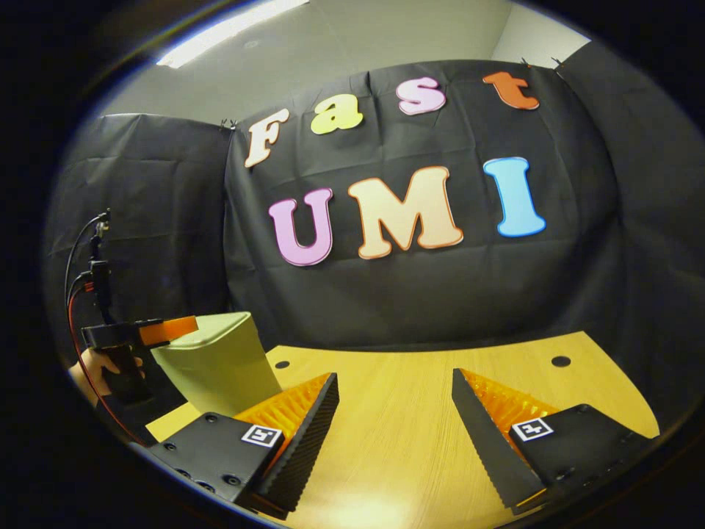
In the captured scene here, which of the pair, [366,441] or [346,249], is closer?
[366,441]

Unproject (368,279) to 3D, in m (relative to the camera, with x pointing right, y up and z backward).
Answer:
(0.059, -0.062, -0.900)

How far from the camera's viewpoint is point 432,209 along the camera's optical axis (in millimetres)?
777

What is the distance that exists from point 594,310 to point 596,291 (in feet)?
0.276

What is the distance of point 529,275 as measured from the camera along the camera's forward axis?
0.642 meters

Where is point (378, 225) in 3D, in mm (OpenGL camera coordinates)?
(92, 161, -868)

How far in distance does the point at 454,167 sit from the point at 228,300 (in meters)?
1.332

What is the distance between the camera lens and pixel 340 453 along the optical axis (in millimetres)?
311

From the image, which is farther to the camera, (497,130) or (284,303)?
(284,303)

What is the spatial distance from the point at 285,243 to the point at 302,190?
274 mm

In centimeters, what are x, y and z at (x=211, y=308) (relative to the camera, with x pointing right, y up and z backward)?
(-78.3, -24.3, -114.9)

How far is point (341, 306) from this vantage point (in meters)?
0.961

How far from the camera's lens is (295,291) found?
1.053 meters

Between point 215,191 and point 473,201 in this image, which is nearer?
point 473,201

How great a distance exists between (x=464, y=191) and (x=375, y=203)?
1.055 ft

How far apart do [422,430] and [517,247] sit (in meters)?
0.669

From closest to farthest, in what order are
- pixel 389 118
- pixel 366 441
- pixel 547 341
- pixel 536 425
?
pixel 536 425
pixel 366 441
pixel 547 341
pixel 389 118

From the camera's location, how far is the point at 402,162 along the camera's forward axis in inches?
32.12

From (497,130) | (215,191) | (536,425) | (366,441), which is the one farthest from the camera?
(215,191)

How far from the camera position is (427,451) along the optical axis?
0.281 metres

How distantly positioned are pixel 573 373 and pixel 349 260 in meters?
0.852

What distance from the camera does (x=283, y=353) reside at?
2.857ft

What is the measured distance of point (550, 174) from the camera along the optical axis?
1.850 ft
